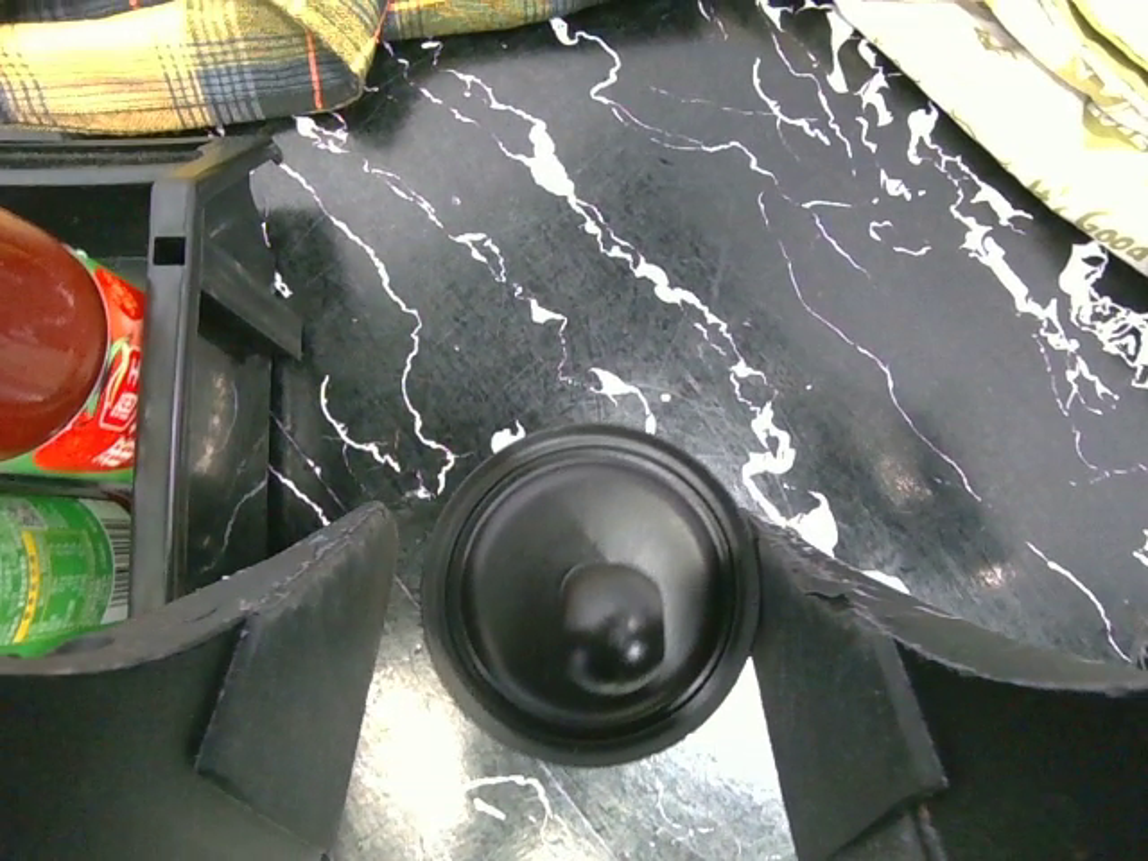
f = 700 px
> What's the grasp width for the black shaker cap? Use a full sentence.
Edge to edge, the black shaker cap spans 6.1 cm.
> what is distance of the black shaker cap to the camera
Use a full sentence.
The range from the camera to the black shaker cap is 11.2 cm.
